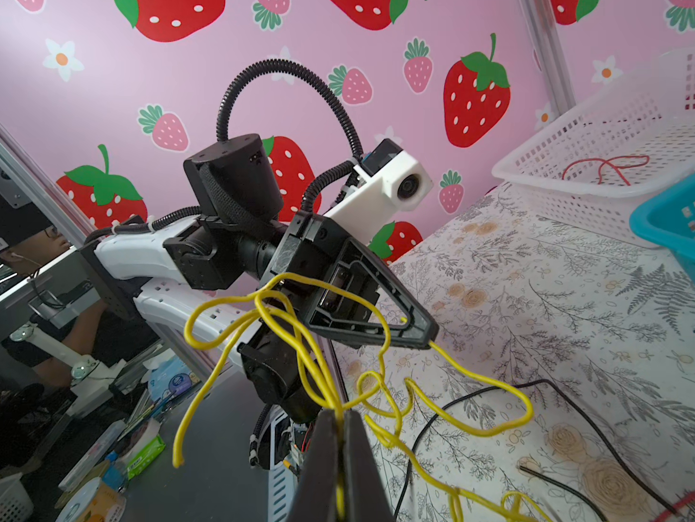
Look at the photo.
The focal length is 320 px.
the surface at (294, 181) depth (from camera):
686 millimeters
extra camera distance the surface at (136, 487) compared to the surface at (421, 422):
203 millimeters
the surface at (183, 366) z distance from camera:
759 millimeters
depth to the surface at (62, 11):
526 millimeters
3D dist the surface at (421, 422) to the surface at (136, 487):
547 millimeters
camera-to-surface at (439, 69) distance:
682 millimeters
